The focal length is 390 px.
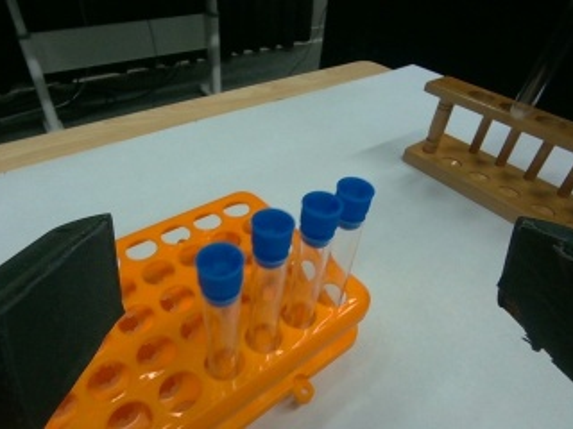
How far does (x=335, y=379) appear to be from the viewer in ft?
0.734

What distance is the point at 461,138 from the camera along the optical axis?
1.520 ft

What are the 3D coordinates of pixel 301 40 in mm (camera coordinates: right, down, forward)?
(100, -1182, 2633)

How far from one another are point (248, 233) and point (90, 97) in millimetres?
1937

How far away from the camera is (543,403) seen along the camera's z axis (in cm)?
22.3

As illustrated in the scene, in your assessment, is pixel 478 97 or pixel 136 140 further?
pixel 136 140

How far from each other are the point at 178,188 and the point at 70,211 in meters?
0.091

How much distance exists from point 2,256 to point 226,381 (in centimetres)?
21.4

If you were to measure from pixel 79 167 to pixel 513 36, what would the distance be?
1010 mm

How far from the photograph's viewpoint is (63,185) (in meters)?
0.343

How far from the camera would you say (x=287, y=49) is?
2590 millimetres

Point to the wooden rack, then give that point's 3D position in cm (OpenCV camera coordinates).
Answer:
[520, 168], at (23.0, -4.5, 39.0)

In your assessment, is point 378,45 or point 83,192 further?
point 378,45

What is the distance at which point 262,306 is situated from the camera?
6.56 inches

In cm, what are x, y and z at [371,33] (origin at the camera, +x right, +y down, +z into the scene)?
(28.4, -60.9, 131.0)

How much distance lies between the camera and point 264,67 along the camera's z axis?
7.622ft

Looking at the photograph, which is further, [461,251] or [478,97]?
[478,97]

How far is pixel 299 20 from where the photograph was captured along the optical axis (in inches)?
99.38
